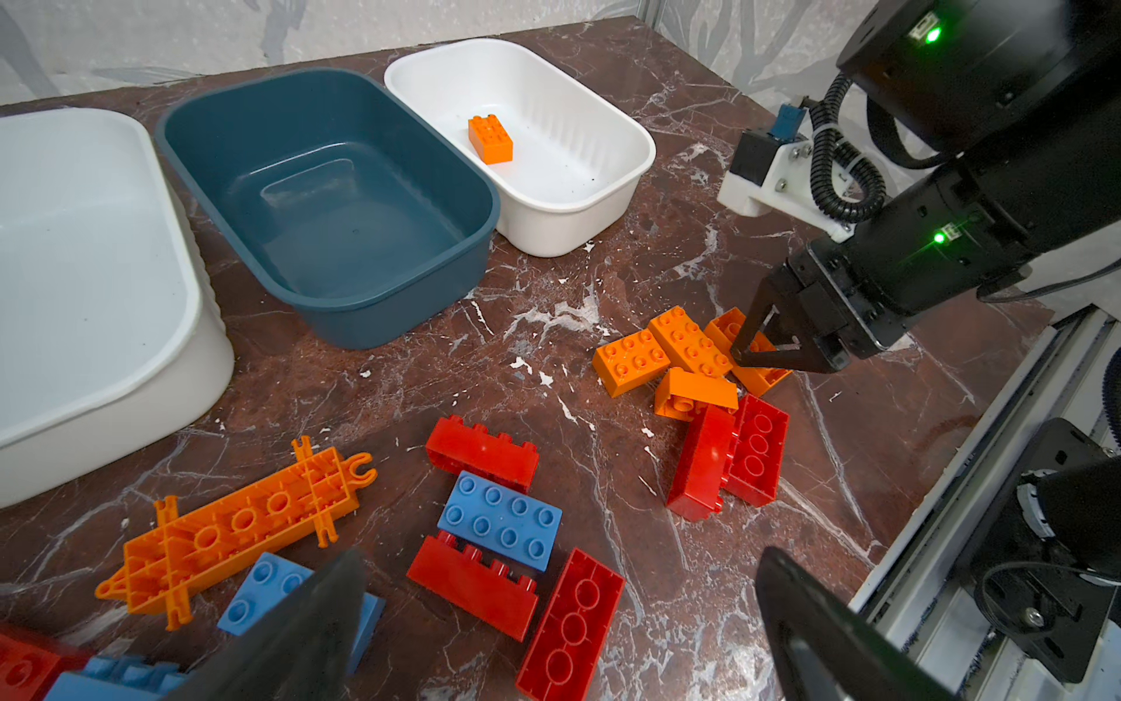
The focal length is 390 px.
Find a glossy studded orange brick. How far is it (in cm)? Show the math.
Position in the image: (628, 361)
Endpoints: (599, 376), (659, 346)
Size in the image = √((659 − 599)² + (376 − 346)²) = 67 px
True size ≈ 5.0 cm
Depth = focal length × true size ÷ size in the image = 390 × 5.0 ÷ 67 = 29.1 cm
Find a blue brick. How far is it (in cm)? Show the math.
Position in the image: (511, 524)
Endpoints: (448, 499), (553, 542)
Size in the image = √((553 − 448)² + (542 − 499)²) = 113 px
True size ≈ 6.3 cm
Depth = focal length × true size ÷ size in the image = 390 × 6.3 ÷ 113 = 21.7 cm
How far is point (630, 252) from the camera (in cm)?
37.7
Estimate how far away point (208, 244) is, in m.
0.315
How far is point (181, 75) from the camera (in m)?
0.437
